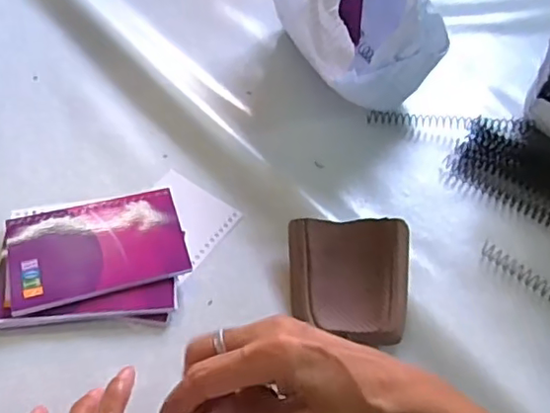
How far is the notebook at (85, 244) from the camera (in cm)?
45.2
